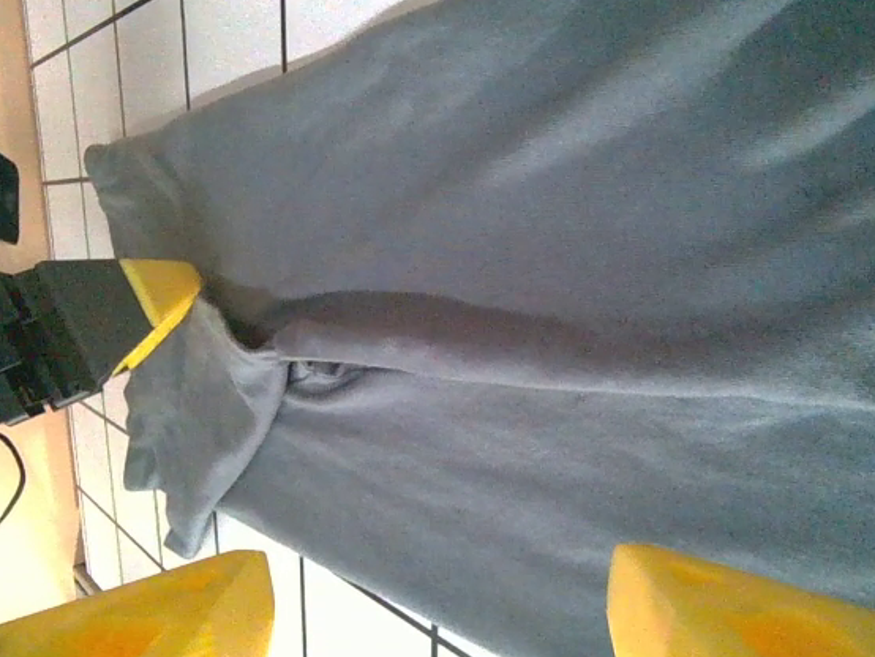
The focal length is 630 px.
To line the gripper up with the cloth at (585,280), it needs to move 4.5cm right.
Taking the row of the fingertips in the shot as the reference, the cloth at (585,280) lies above it.
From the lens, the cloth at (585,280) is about 18.7cm away.
